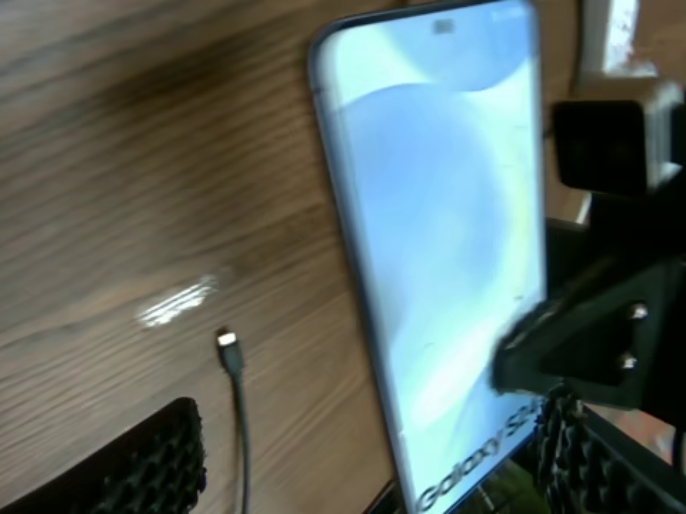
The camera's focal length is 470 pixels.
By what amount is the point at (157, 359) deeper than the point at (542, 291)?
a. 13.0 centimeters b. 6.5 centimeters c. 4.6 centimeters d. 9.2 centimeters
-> d
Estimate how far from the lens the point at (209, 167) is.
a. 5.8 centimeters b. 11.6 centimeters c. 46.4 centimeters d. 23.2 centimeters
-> d
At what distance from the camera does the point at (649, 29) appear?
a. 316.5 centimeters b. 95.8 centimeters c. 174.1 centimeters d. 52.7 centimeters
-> d
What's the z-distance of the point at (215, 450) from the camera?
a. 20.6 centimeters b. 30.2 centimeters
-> b
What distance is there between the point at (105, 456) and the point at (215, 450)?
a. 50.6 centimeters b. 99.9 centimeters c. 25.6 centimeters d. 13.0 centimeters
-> c
